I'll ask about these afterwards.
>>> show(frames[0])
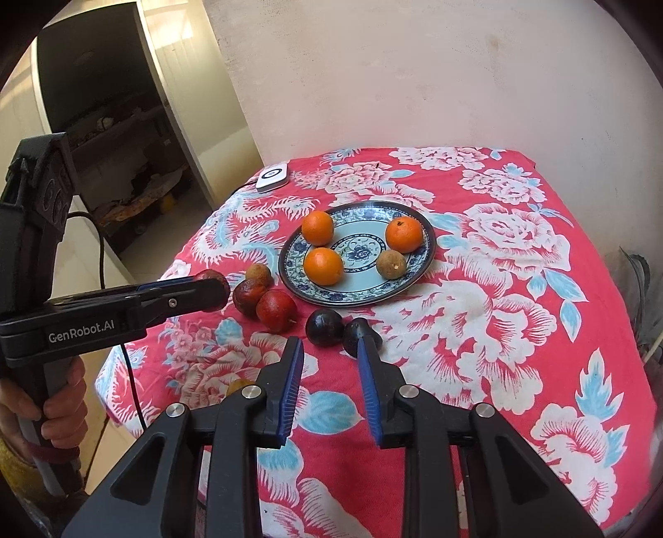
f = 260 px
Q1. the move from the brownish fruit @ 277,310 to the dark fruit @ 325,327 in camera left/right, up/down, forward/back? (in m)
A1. right 0.036 metres, down 0.009 metres, back 0.016 metres

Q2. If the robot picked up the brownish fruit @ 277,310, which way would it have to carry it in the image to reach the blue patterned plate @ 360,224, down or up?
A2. up

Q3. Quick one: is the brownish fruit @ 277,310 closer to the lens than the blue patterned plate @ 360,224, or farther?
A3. closer

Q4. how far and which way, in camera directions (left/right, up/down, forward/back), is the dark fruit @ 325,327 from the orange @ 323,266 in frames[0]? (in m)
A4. right 0.003 metres, down 0.043 metres, back 0.035 metres

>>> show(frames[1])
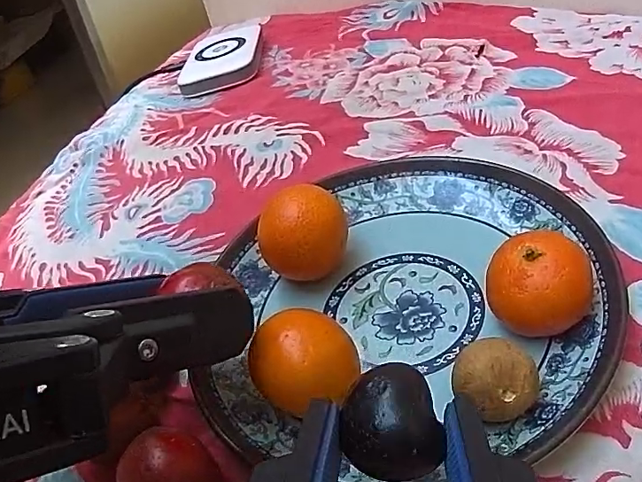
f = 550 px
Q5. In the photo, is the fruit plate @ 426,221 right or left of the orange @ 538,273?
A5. left

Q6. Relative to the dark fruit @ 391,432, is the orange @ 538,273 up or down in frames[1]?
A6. up

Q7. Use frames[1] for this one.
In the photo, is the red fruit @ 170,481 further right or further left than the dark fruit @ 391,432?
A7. left

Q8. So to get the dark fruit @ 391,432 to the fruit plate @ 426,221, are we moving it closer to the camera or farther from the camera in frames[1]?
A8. farther

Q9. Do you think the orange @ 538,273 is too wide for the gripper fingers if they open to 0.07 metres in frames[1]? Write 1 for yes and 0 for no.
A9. 0

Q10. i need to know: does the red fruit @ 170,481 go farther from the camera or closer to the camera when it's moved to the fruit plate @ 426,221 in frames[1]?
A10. farther

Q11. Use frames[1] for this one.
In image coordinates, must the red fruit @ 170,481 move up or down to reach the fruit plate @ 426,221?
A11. up

